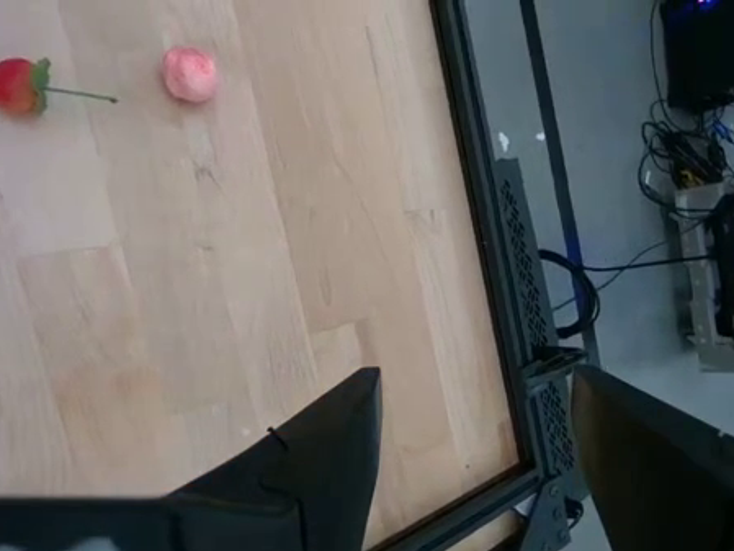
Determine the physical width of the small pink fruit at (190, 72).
28 millimetres.
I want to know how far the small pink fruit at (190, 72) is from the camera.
291 millimetres.
